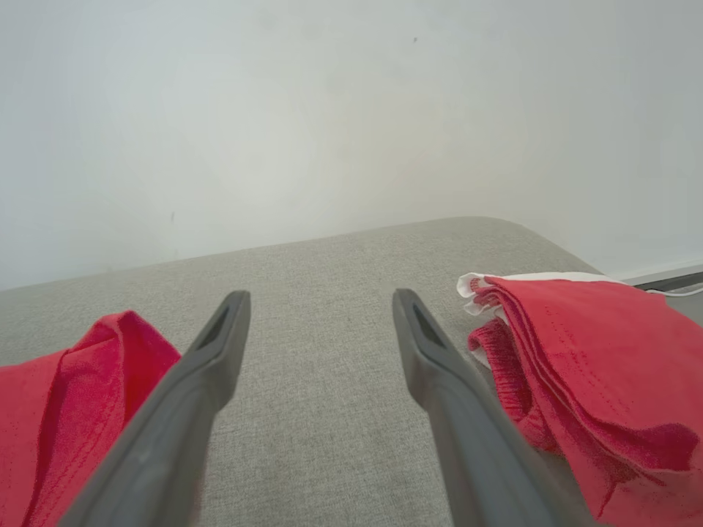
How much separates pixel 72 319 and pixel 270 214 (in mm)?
303

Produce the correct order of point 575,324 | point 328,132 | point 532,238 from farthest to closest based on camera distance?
point 328,132 > point 532,238 > point 575,324

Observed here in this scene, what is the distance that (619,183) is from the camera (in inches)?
25.36

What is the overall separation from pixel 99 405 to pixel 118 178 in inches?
16.22

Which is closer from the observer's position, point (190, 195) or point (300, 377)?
point (300, 377)

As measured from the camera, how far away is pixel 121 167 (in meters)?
0.469

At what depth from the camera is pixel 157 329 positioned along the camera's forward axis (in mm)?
272

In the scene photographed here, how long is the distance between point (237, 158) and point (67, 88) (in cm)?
21.8

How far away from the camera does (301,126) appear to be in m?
0.494

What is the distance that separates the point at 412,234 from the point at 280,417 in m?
0.266

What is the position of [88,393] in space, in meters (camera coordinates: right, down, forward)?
(-0.126, 0.063, 0.165)

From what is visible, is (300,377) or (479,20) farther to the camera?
(479,20)

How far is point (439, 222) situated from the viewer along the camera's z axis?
17.62 inches

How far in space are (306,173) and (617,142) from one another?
0.519m

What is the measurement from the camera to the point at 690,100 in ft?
1.957

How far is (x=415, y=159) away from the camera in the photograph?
0.549 metres

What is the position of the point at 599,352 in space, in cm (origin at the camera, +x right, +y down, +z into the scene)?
(11.6, 4.2, 17.1)

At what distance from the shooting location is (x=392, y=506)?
163 millimetres

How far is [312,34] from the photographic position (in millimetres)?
446

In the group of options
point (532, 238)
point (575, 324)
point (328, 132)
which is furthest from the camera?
point (328, 132)

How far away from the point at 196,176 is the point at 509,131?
471 millimetres

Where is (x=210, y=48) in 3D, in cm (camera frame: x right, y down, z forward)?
(-17.2, -26.4, 42.9)
